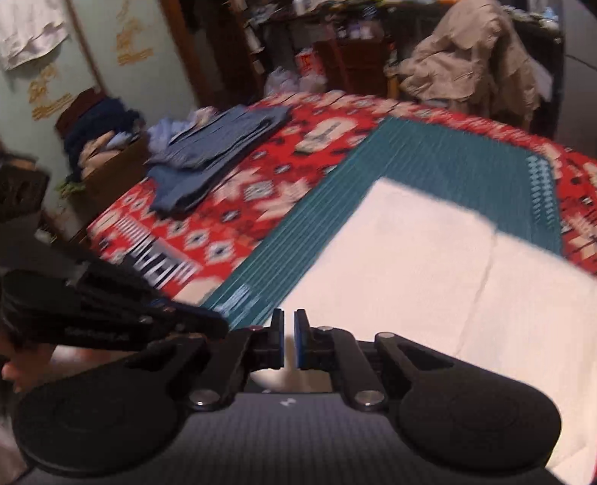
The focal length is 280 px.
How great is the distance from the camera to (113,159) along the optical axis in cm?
108.5

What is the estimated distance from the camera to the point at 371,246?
0.219 meters

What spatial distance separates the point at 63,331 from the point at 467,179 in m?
0.394

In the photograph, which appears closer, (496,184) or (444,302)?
(444,302)

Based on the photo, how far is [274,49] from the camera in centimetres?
209.3

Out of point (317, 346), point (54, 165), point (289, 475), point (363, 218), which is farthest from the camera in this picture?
point (54, 165)

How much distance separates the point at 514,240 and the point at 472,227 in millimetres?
59

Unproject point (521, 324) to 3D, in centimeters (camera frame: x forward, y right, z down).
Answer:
(15.2, 16.6, 5.9)

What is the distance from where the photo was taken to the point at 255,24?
5.592 feet

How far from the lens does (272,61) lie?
210.7 centimetres

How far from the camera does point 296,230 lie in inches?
11.43

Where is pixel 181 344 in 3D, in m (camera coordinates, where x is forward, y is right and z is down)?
(0.075, -0.035, 0.031)

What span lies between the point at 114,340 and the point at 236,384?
0.263 ft

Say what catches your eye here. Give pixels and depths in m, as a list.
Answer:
- beige coat (469, 62): 0.692 m

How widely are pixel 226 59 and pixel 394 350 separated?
9.656 feet

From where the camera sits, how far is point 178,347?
0.073m

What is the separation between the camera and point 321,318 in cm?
19.0

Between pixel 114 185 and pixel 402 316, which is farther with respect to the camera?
pixel 114 185
